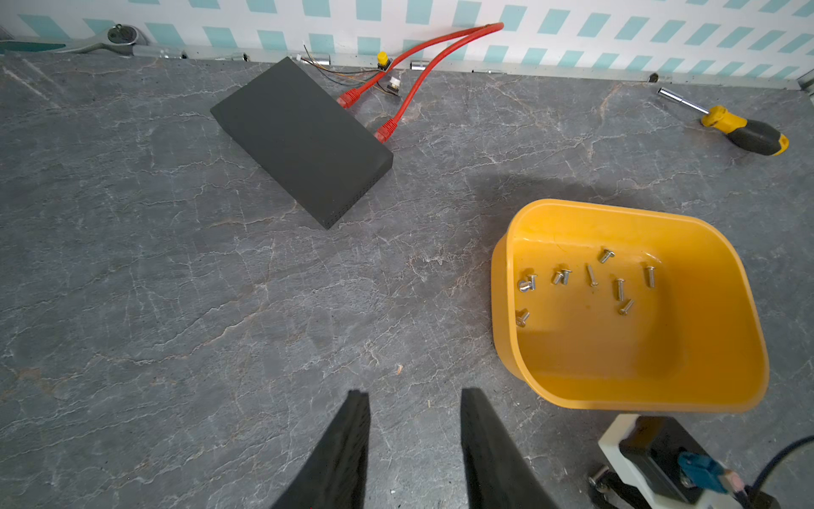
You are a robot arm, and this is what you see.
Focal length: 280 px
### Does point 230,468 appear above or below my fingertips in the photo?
Below

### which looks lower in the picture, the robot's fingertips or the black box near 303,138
The robot's fingertips

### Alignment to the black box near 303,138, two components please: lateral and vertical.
Left 107 millimeters, up 50 millimeters

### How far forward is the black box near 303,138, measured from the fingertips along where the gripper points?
238 millimeters

